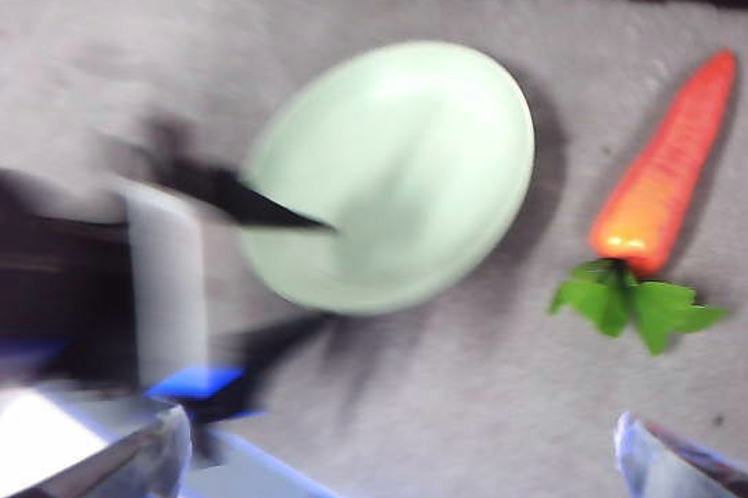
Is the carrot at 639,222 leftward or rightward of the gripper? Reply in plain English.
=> To line up with the carrot at 639,222, the gripper must shift right.
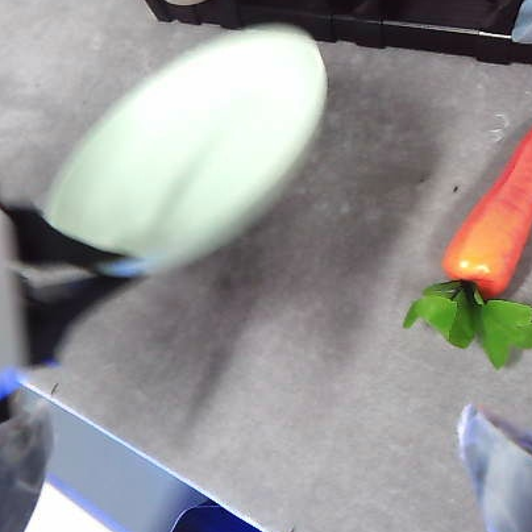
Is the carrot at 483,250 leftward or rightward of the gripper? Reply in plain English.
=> To line up with the carrot at 483,250, the gripper must shift right.
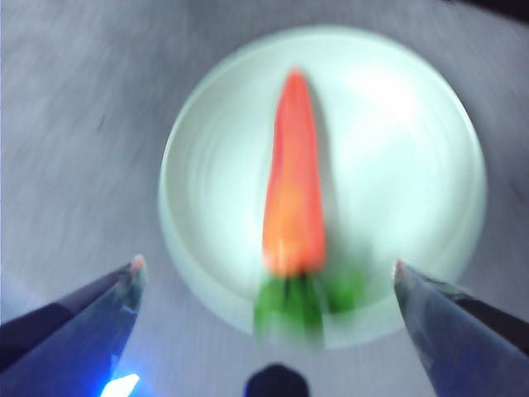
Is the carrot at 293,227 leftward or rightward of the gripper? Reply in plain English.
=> To line up with the carrot at 293,227, the gripper must shift right.
